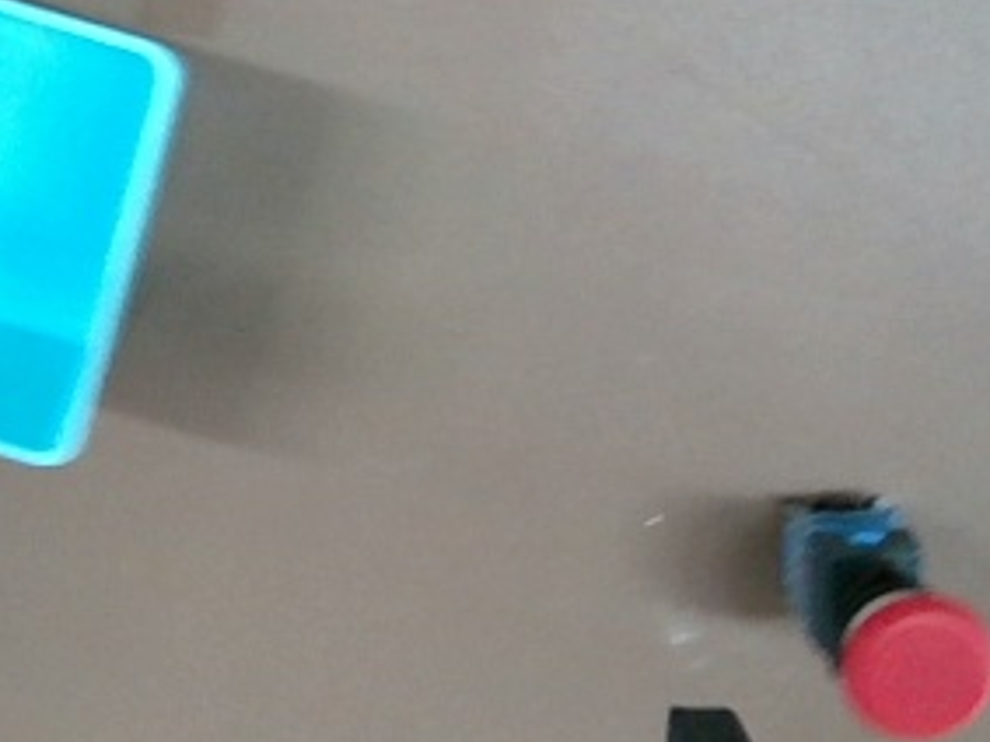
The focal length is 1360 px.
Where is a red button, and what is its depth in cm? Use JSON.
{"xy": [921, 656], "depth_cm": 33.0}
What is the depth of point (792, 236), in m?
0.39
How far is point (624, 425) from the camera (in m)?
0.40
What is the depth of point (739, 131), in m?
0.38
